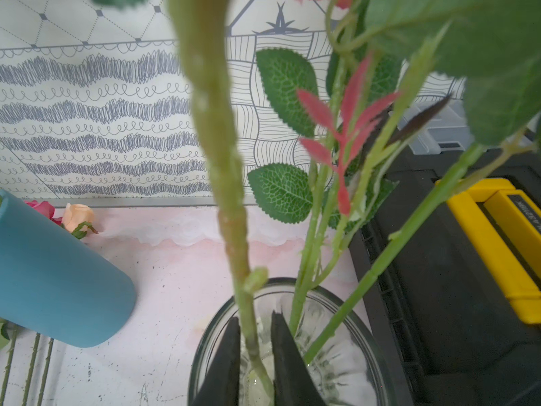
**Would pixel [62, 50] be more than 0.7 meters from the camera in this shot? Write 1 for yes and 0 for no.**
0

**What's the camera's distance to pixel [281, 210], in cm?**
12 centimeters

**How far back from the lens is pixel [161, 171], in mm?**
420 millimeters

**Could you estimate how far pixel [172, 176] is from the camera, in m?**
0.43 meters

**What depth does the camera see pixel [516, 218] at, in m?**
0.21 meters

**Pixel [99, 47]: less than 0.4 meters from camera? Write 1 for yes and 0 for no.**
1

